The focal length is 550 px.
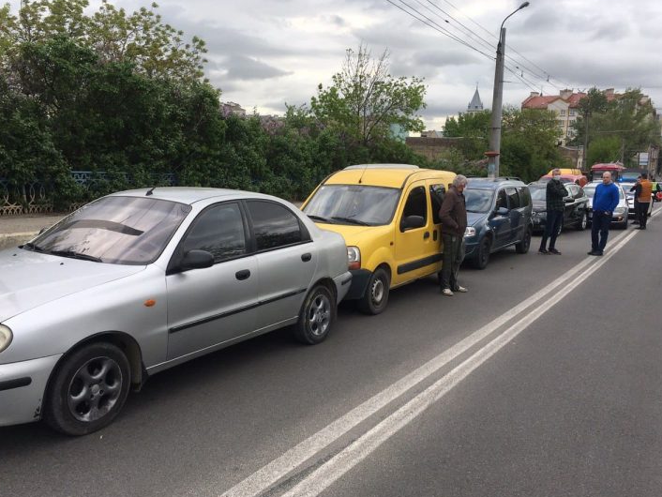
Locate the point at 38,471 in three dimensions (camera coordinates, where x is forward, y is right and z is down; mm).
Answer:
(3179, -1688, 1287)

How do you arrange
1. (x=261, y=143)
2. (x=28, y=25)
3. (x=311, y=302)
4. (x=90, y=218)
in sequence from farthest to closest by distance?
1. (x=28, y=25)
2. (x=261, y=143)
3. (x=311, y=302)
4. (x=90, y=218)

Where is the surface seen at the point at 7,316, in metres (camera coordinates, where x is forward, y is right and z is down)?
(3.18, -1.87, 0.39)

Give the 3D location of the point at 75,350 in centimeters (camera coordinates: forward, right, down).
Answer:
(343, -159, 63)

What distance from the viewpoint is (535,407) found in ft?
14.1

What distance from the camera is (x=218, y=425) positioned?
3849 mm

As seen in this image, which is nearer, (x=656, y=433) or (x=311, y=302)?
(x=656, y=433)

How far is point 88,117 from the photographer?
12.2m

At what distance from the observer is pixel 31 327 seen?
3.19m

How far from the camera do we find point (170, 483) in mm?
3102

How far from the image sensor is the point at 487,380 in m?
4.84

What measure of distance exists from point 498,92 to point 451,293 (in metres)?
14.7

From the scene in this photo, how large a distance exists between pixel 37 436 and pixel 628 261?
1184 cm

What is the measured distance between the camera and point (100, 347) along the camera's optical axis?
11.7 feet

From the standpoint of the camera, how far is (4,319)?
3164 millimetres

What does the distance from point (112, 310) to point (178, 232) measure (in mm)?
932

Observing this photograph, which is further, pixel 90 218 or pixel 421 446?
pixel 90 218

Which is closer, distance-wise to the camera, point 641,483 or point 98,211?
point 641,483

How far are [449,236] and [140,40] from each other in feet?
69.7

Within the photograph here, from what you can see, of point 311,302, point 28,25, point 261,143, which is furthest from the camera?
point 28,25

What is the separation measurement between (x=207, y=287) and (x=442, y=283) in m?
4.85

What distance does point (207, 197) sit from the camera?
15.7 ft

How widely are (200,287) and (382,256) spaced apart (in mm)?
3109
